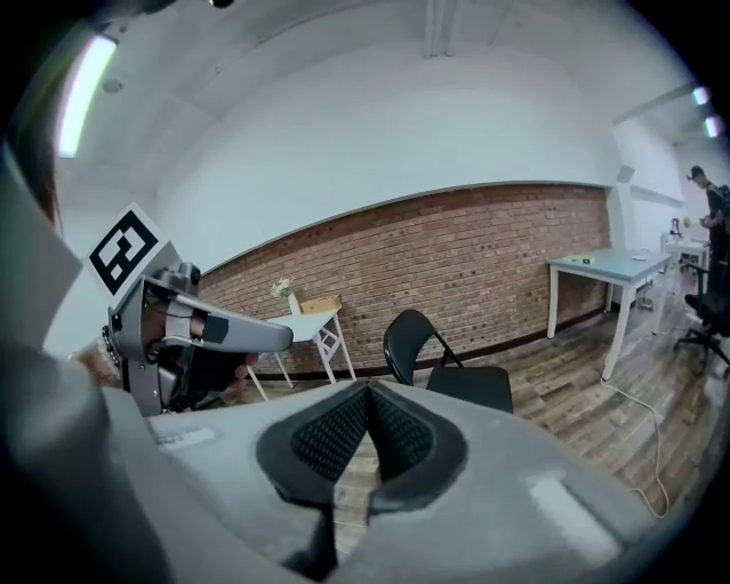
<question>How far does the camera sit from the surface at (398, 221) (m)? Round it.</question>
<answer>1.23 meters.</answer>
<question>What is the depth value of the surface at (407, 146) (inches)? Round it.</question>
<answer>38 inches.</answer>
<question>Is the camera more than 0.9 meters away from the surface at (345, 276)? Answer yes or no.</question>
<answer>Yes.</answer>
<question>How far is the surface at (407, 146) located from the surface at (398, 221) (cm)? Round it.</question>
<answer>54 centimeters.</answer>
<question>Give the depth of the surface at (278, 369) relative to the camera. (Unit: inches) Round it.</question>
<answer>68 inches.</answer>
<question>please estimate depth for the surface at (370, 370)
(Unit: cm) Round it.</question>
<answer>153 centimeters.</answer>
